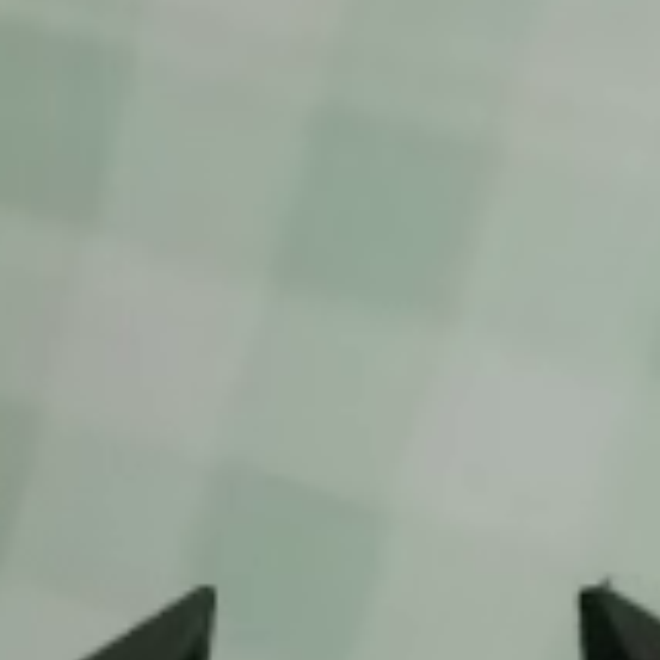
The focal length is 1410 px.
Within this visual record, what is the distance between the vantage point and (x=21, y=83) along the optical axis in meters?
0.307

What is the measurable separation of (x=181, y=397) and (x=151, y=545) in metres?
0.033

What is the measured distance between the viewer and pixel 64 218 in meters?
0.306

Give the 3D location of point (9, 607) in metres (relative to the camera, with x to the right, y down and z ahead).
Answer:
(-0.070, 0.061, 0.311)

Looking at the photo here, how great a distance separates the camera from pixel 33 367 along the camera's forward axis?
308 millimetres

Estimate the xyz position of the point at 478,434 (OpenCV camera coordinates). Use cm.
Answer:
(3.1, 2.2, 29.2)

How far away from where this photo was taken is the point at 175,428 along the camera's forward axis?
0.994 feet

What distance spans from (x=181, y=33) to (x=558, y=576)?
0.138 metres

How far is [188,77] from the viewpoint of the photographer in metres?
0.300

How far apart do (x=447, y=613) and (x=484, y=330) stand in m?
0.060

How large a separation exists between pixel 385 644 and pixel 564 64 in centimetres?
12.6

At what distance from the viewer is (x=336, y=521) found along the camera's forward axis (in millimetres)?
298

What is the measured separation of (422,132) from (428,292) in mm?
33

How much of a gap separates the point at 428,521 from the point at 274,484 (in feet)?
0.110

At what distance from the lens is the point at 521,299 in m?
0.290

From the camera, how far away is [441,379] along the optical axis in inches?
11.53

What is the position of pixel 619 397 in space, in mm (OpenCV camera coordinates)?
(59, 14, 287)

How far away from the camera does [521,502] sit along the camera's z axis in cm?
29.1
